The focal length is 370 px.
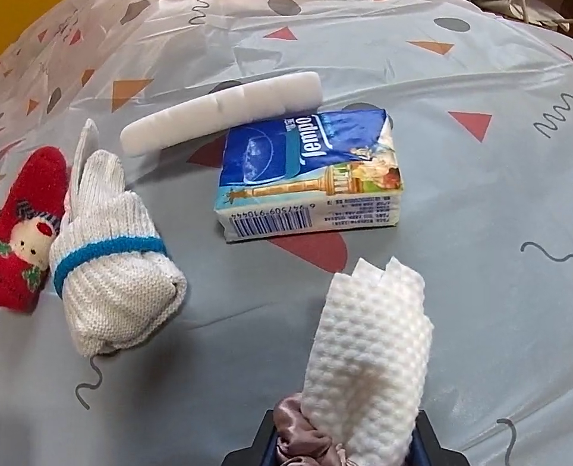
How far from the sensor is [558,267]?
12.8 centimetres

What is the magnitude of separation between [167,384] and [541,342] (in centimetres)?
15.1

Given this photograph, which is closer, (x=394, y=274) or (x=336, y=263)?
(x=394, y=274)

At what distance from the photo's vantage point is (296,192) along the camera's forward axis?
0.140 meters

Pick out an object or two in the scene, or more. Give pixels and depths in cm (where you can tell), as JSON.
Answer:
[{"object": "glove", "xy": [112, 259], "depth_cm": 13.1}, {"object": "table", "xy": [561, 194], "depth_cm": 14.9}, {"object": "red sock", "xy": [20, 232]}, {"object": "tissue pack", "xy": [308, 176], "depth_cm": 14.2}]

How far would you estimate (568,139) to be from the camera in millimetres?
169

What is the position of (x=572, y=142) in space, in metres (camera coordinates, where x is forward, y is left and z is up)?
(0.167, -0.164, 0.067)

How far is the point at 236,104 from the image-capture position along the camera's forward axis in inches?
6.24

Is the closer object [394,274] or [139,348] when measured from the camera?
[394,274]

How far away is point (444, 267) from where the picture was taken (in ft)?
0.452

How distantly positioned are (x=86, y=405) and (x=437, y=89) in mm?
254

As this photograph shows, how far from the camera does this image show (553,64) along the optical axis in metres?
0.211

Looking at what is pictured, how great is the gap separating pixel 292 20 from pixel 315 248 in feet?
0.763

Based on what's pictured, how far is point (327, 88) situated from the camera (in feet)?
0.704

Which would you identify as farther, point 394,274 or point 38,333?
point 38,333

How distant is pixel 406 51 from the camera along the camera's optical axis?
233 millimetres

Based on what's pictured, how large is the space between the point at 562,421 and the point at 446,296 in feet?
0.226

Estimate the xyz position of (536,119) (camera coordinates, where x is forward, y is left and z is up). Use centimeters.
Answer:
(18.1, -14.6, 8.1)
